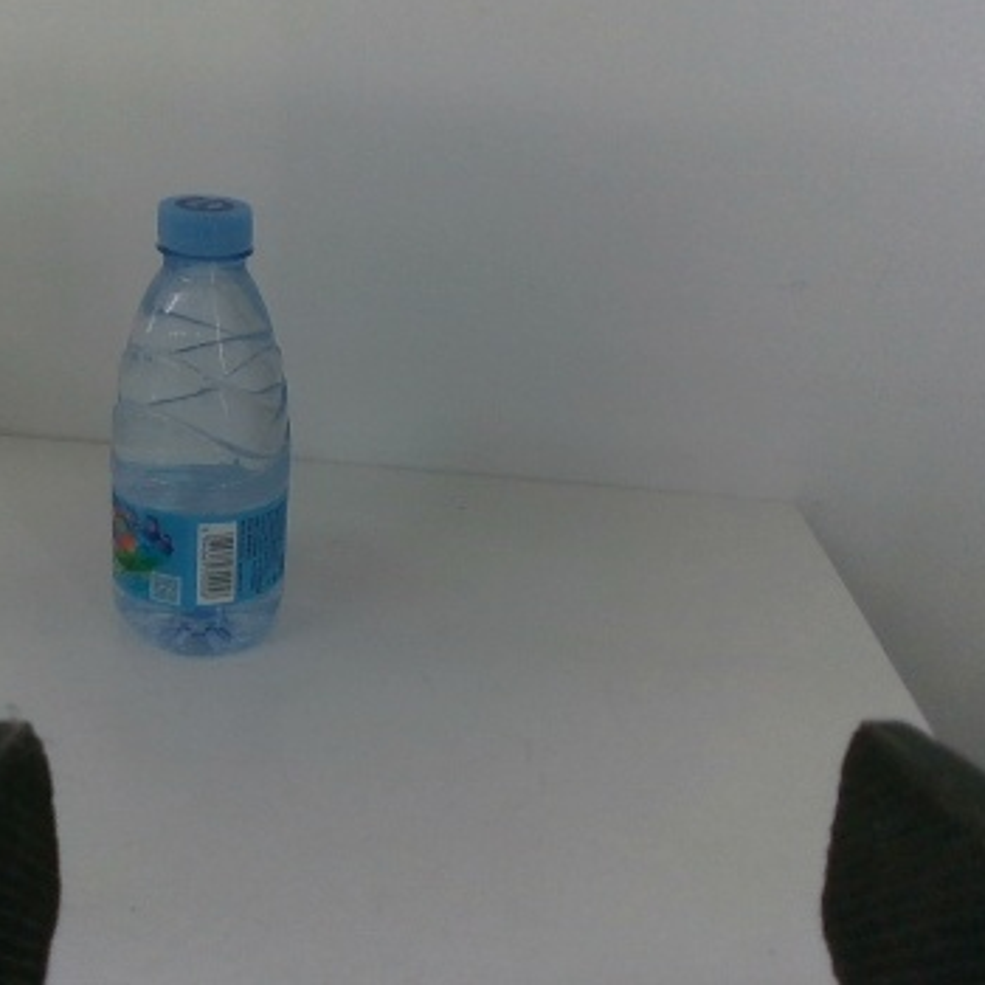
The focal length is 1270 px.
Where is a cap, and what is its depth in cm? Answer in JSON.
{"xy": [204, 223], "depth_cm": 42.3}
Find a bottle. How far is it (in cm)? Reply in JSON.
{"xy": [198, 460], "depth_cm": 44.7}
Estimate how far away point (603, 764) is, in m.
0.447
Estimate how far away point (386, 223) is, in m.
0.607
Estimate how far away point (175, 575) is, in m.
0.463
